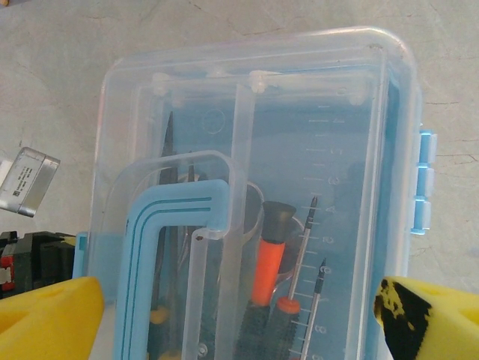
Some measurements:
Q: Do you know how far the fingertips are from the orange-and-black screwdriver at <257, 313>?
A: It's 2.1 in.
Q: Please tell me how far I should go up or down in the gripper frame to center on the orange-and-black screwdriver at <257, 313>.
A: Shift 1.7 in down.
